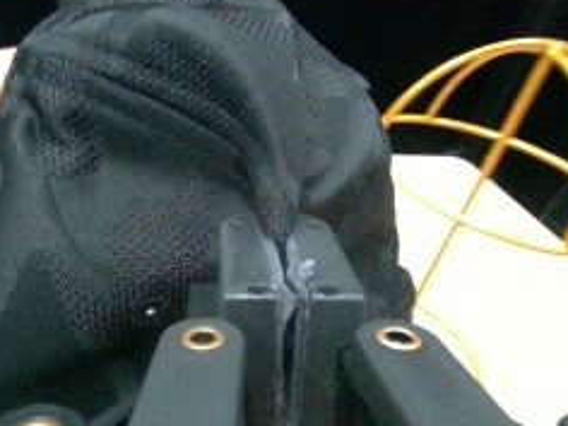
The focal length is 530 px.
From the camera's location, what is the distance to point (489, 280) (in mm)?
572

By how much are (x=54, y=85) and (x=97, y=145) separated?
0.018 metres

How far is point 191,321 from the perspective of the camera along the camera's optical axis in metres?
0.075

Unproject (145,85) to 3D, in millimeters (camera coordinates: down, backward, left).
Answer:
(-29, -115, 31)

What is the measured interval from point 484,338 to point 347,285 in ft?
1.490

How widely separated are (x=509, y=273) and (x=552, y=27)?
111.8cm

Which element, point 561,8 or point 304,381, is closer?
point 304,381

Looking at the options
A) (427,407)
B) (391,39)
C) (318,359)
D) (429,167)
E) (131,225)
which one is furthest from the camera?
(391,39)

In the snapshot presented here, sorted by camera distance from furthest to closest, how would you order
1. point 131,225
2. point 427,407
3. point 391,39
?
point 391,39 → point 131,225 → point 427,407

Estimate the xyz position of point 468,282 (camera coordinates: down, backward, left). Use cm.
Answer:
(7.2, -55.9, -18.5)

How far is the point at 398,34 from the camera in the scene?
4.664 feet

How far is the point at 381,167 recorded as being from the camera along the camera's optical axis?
15.5 centimetres

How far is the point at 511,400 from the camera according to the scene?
1.435ft

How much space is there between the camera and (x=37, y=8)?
95.1cm

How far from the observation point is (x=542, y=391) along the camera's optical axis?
45.6cm

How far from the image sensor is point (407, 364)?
0.226ft

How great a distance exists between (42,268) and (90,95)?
4.2 centimetres

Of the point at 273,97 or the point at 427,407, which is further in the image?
the point at 273,97

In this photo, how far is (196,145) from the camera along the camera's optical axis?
118mm

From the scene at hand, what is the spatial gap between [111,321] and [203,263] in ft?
0.072

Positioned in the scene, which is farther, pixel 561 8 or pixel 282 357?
pixel 561 8

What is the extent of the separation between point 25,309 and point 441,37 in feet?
5.027

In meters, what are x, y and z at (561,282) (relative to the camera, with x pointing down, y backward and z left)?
(0.077, -0.605, -0.298)
